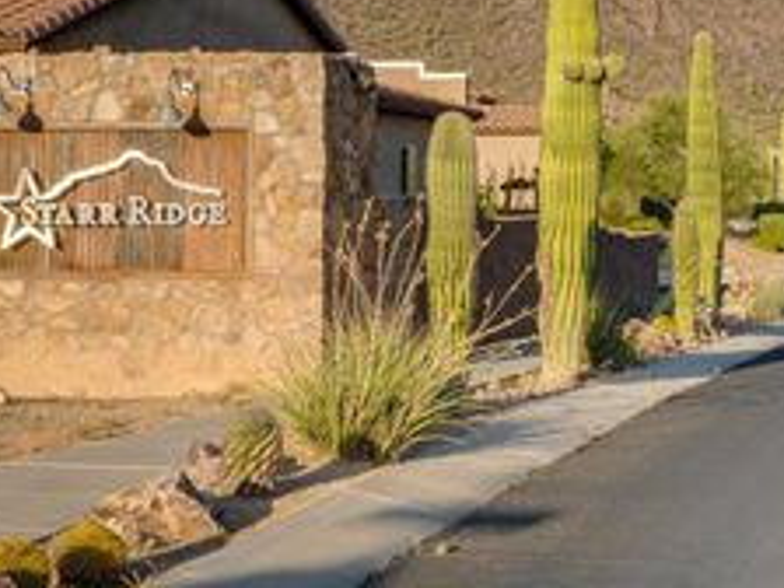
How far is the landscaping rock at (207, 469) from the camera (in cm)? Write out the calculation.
Edge pixels: (206, 440), (206, 498)
Real size: about 36.5 cm
Apparent size = 498 - 440 = 58 px
Focal length: about 2120 px
Distance from the camera = focal length * real size / apparent size = 2120 * 36.5 / 58 = 1334.1 cm
